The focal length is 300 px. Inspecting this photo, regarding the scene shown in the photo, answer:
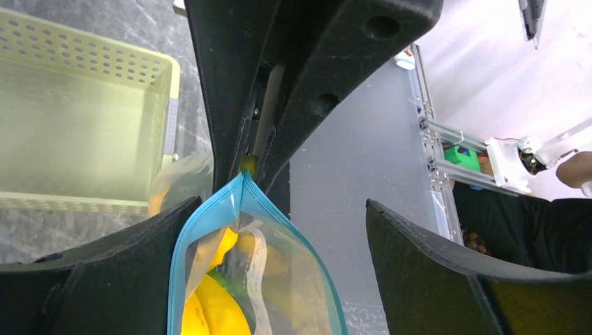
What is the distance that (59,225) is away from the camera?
34.8 centimetres

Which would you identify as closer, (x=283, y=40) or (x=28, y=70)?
(x=283, y=40)

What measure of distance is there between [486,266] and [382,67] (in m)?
0.813

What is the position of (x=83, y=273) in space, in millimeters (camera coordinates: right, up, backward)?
(-47, -23, -66)

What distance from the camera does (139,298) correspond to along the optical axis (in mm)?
90

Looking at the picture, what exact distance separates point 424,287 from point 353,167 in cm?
54.2

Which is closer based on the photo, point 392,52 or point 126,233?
point 392,52

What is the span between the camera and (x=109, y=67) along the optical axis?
40.6 cm

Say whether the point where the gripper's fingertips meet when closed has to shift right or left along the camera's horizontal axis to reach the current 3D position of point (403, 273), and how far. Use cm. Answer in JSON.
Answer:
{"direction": "right", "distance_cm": 4.1}

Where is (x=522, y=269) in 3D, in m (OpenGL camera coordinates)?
(0.053, -0.023, -0.069)

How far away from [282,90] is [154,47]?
489 millimetres

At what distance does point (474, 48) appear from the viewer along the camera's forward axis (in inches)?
46.50

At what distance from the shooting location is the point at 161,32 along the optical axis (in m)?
0.508

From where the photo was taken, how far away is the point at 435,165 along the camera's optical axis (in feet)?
2.450

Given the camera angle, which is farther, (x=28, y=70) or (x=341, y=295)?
(x=341, y=295)

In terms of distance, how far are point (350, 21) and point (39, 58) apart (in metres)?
0.475

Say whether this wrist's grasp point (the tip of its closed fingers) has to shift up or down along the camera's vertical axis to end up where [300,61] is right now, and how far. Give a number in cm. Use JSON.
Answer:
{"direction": "up", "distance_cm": 4.7}

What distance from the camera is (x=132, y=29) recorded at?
482 millimetres

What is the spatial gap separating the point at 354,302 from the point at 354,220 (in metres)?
0.142

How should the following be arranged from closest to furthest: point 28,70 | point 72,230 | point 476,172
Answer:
point 72,230 → point 28,70 → point 476,172

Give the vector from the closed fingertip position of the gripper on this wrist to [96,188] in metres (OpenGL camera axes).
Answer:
(-0.246, -0.006, -0.230)

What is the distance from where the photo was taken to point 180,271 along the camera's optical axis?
122mm

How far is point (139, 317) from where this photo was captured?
90 mm

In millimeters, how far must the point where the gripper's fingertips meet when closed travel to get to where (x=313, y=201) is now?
390

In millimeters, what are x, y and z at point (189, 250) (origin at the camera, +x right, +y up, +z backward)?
(-45, -34, -128)

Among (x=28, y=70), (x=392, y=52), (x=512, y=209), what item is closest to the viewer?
(x=392, y=52)
